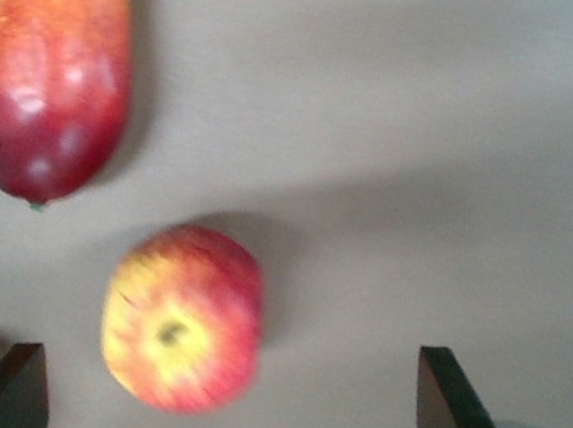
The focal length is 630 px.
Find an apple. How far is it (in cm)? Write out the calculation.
Location: (182, 316)
Edge pixels: (177, 410), (186, 226)
Size in the image = √((186 - 177)² + (410 - 226)²) = 184 px
Real size ≈ 7.3 cm
Depth = focal length × real size / size in the image = 630 × 7.3 / 184 = 25.0 cm
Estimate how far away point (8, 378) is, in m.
0.131
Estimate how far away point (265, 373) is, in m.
0.305
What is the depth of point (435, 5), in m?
0.284
